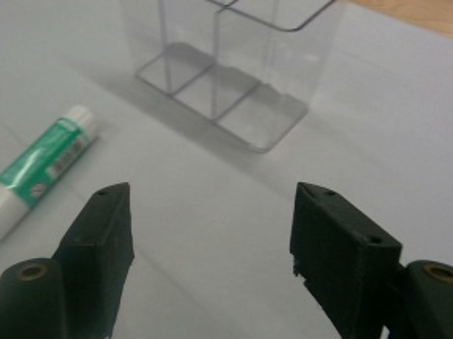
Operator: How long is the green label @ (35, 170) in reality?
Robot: roughly 53 mm
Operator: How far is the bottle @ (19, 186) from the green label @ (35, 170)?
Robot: roughly 12 mm
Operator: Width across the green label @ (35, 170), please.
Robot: roughly 23 mm
